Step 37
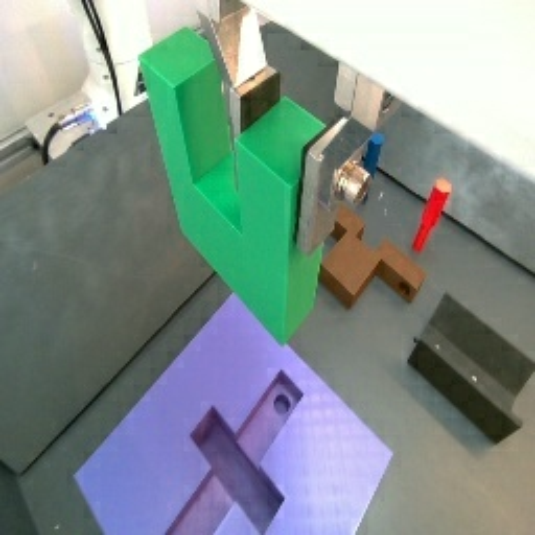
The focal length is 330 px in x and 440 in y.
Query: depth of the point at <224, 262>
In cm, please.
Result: 21.4 cm
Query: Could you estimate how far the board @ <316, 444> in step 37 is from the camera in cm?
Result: 33.8 cm
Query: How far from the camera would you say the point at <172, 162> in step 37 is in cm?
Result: 20.4 cm
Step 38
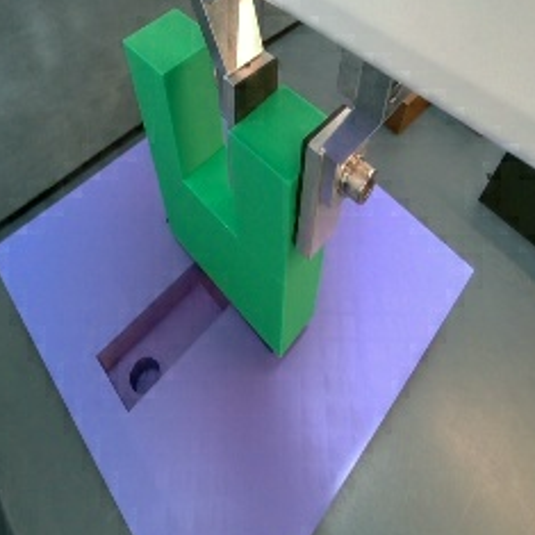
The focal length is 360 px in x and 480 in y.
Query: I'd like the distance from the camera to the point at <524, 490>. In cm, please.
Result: 23.4 cm
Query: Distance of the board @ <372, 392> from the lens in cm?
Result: 20.1 cm
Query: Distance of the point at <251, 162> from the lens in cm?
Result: 13.4 cm
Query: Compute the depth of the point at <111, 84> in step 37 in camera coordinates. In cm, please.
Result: 53.4 cm
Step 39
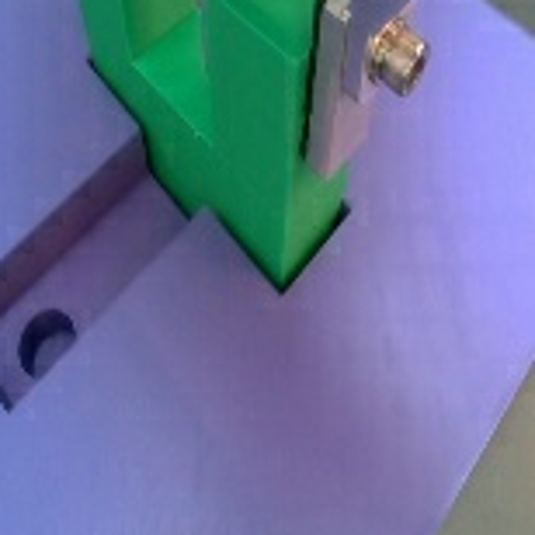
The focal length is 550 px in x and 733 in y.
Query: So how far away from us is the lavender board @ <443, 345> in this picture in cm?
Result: 16.5 cm
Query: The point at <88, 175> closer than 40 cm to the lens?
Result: yes
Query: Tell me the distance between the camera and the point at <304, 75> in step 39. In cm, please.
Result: 12.4 cm
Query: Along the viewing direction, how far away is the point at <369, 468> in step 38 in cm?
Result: 23.5 cm
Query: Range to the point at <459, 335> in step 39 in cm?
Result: 16.6 cm
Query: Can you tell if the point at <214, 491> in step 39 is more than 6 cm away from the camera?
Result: yes
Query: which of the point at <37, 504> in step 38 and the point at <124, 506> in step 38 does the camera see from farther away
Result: the point at <37, 504> in step 38
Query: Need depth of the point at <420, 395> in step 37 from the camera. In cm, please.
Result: 41.7 cm
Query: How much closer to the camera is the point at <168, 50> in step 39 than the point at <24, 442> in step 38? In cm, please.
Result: 4.4 cm
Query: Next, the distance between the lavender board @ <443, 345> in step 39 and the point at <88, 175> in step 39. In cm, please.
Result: 12.1 cm
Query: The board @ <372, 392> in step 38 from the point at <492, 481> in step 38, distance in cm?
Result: 10.9 cm
